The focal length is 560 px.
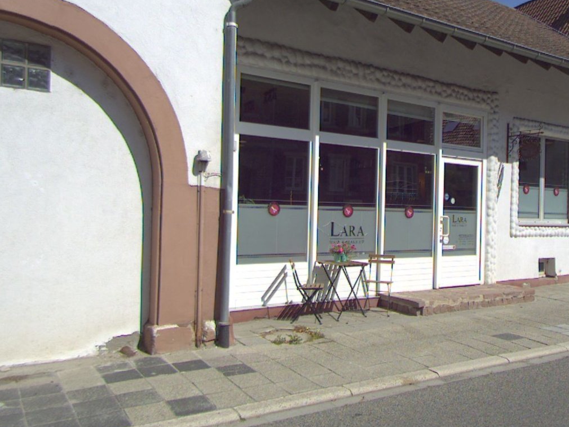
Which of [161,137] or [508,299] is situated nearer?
[161,137]

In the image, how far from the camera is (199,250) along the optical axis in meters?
5.90

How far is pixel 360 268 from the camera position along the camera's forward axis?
822cm

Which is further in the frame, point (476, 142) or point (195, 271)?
point (476, 142)

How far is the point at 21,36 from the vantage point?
523cm

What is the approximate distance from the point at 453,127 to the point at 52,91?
12962 millimetres

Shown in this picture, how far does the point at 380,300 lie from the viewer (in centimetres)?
836

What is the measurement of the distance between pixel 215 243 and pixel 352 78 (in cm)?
345

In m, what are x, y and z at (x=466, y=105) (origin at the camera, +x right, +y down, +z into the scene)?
(3.14, -1.79, 9.33)

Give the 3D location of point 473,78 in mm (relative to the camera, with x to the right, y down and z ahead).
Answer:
(3317, -2279, 9454)

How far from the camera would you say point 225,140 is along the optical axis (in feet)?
19.4

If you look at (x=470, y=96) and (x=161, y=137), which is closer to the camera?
(x=161, y=137)

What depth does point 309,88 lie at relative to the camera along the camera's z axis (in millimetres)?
7653

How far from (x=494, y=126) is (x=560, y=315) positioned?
3742 mm

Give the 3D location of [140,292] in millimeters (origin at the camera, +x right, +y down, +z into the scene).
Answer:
(-1449, 767, 5809)

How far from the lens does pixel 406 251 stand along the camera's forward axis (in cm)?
865

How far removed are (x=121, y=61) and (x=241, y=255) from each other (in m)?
2.88

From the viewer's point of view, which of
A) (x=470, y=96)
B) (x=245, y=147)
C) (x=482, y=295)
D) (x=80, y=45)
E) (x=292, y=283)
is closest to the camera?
(x=80, y=45)

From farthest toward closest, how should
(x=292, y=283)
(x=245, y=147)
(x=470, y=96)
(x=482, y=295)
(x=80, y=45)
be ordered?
(x=245, y=147) > (x=470, y=96) > (x=482, y=295) > (x=292, y=283) > (x=80, y=45)

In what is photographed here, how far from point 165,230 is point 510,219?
6912 mm

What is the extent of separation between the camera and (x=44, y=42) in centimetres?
529

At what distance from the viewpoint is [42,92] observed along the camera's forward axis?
529cm

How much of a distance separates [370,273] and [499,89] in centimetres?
429
